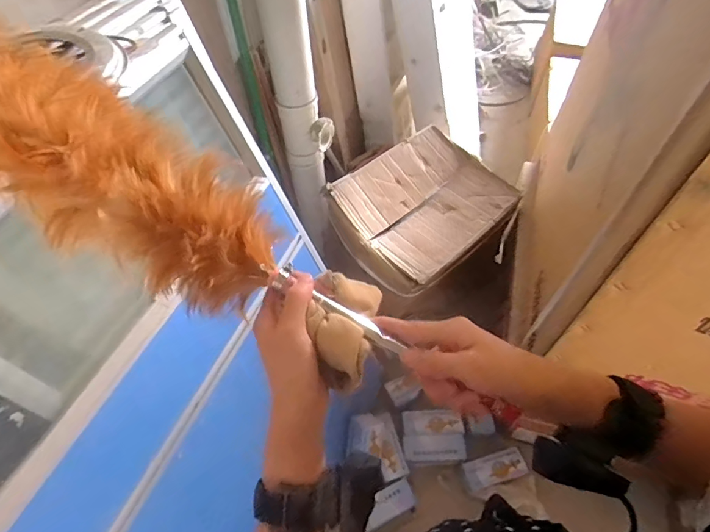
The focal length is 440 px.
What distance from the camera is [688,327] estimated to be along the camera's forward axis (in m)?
0.640

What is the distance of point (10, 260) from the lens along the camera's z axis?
1.792 feet

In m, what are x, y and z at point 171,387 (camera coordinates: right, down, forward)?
(-0.376, 0.249, 0.900)

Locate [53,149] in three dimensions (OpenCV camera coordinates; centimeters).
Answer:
(-26.0, -10.0, 37.4)

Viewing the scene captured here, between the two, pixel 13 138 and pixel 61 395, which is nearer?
pixel 13 138

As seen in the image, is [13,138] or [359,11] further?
[359,11]

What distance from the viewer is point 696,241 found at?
525mm

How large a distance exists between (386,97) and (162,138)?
4.356 ft

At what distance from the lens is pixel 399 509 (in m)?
1.252

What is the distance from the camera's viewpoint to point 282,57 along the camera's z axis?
1088 millimetres

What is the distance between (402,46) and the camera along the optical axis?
1.443 metres

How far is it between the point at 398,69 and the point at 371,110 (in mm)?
177

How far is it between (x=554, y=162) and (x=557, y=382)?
1185 mm

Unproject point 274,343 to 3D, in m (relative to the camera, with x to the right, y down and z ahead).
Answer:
(-0.065, 0.062, 0.353)

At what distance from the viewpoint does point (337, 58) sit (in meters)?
1.461

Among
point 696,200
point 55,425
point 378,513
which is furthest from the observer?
point 378,513

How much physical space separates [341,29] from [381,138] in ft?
1.402

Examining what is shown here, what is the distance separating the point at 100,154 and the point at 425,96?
1.387 meters

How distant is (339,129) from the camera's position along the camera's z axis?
1490mm

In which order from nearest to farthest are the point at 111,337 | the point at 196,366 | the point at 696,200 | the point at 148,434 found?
the point at 696,200 → the point at 111,337 → the point at 148,434 → the point at 196,366

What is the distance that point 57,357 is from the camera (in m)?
0.599

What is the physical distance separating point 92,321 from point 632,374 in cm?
88.9
